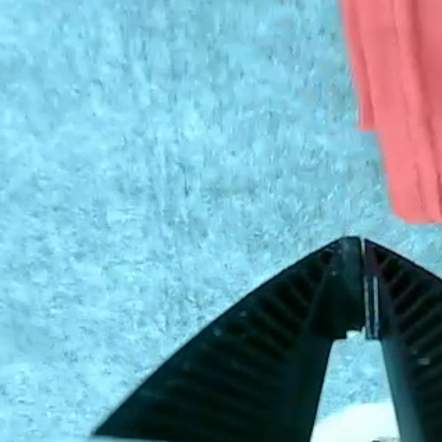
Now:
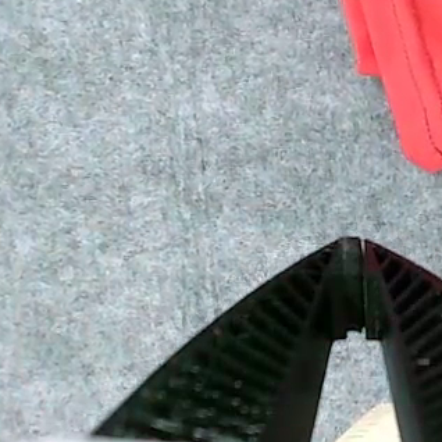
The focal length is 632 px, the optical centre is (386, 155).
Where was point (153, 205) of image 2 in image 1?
[132, 222]
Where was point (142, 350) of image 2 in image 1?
[126, 345]
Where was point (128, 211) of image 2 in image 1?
[105, 226]
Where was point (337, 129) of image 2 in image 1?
[330, 170]
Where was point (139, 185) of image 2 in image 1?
[116, 202]
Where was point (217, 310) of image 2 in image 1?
[201, 317]
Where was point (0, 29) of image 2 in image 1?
out of view
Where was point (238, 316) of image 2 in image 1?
on the gripper
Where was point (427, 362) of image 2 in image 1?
on the gripper
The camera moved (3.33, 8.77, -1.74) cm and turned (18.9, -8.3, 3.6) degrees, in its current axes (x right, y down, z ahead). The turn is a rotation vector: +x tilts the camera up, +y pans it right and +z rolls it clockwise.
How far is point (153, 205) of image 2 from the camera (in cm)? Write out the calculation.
In image 1: (132, 222)
Lens distortion: small
With the camera's turn undone = (132, 222) rotated by (-18.9, 8.3, -3.6) degrees = (226, 455)
Shift in y = 455 - 205 = 250 px
Pixels from centre = 455 - 155 = 300 px
Depth = (focal length * move down - pixels from centre * move ahead) / shift = (632 * 8.77 - 300 * (-1.74)) / 250 = (5542.64 - (-522)) / 250 = 6064.64 / 250 = 24.3 cm
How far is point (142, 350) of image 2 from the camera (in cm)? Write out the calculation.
In image 1: (126, 345)
Lens distortion: small
With the camera's turn undone = (126, 345) rotated by (-18.9, 8.3, -3.6) degrees = (214, 607)
Shift in y = 607 - 350 = 257 px
Pixels from centre = 607 - 155 = 452 px
Depth = (focal length * move down - pixels from centre * move ahead) / shift = (632 * 8.77 - 452 * (-1.74)) / 257 = (5542.64 - (-786.48)) / 257 = 6329.12 / 257 = 24.6 cm
